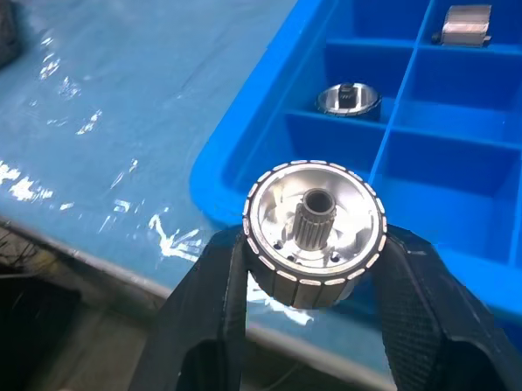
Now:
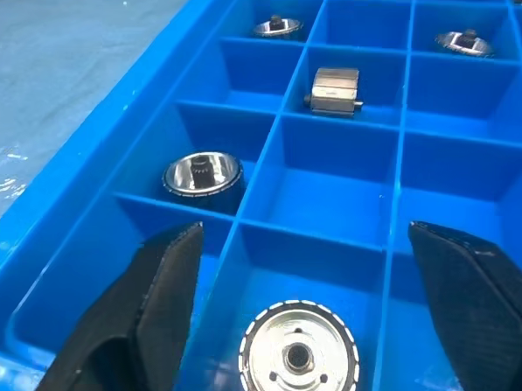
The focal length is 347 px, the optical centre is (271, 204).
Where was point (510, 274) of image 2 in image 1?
on the gripper
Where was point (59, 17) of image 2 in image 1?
out of view
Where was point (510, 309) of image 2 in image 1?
on the gripper
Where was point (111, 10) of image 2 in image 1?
out of view
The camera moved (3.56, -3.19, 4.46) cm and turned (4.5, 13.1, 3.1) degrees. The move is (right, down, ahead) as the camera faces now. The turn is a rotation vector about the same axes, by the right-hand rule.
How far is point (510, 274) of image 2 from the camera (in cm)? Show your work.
In image 1: it moves with the camera, so can't triangulate
Depth by eye: about 6.8 cm
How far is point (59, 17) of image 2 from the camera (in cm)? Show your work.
In image 1: out of view, so can't triangulate
Depth by eye: about 34.1 cm
